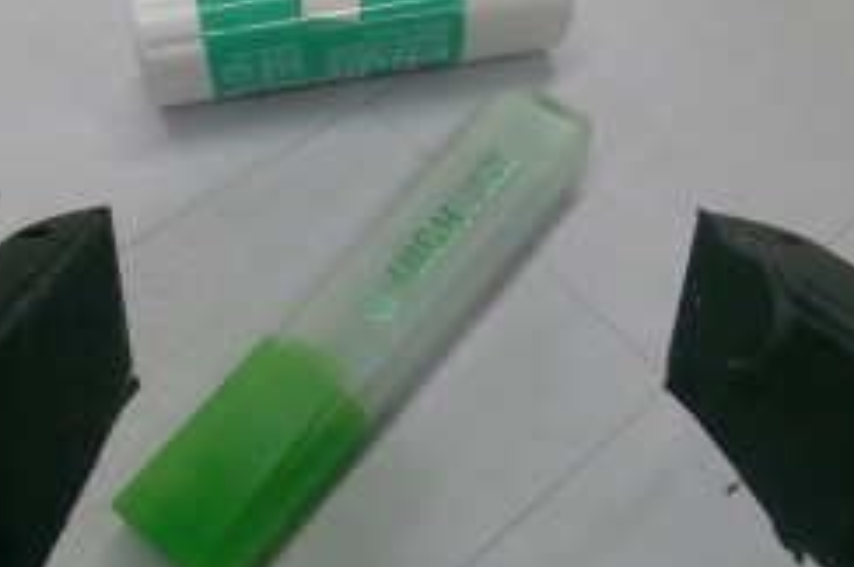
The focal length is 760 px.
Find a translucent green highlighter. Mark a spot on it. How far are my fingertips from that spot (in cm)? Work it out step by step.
Where the fingertips would meet: pixel (383, 296), depth: about 10.8 cm
Translucent green highlighter: pixel (232, 481), depth: about 12.3 cm
Ahead = object depth - fingertip depth = 12.3 - 10.8 = 1.5 cm
Right of the fingertips: about -2.4 cm
Down from the fingertips: about 2.9 cm
Straight-line distance = sqrt(ahead^2 + right^2 + down^2) = sqrt(1.5^2 + (-2.4)^2 + 2.9^2) = 4.1 cm
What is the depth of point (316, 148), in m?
0.172
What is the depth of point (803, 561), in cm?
12.8
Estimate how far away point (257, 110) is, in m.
0.178
